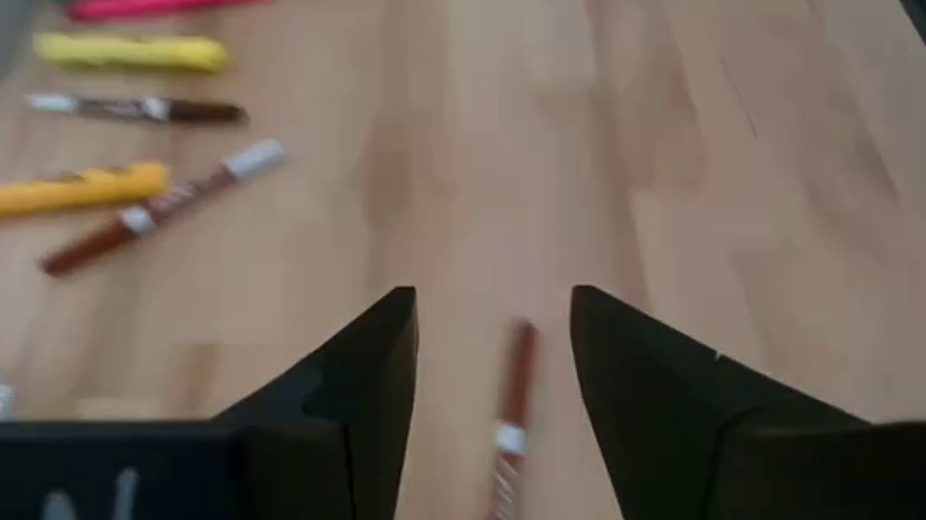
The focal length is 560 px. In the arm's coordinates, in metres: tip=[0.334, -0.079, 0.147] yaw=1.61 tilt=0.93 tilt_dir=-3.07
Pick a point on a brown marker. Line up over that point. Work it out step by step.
Brown marker: pixel (510, 413)
Spot straight below the gripper: (486, 459)
Gap right in the image ~ 0.012 m
Gap up in the image ~ 0.020 m
Image right, in the arm's axes = (cos(yaw), sin(yaw)) = (cos(1.61), sin(1.61)) = (-0.039, 0.999)
Image up, in the arm's axes = (-sin(yaw), cos(yaw)) = (-0.999, -0.039)
Move = gap right * image right + gap up * image up = 0.012 * (-0.039, 0.999) + 0.020 * (-0.999, -0.039) = (-0.020, 0.011) m
New position = tip + move = (0.334, -0.079) + (-0.020, 0.011) = (0.314, -0.068) m
Distance to move = sqrt((-0.020)**2 + 0.011**2) = 0.023 m
Already lined up (within 0.02 m)? 0.023 >= 0.02, so no
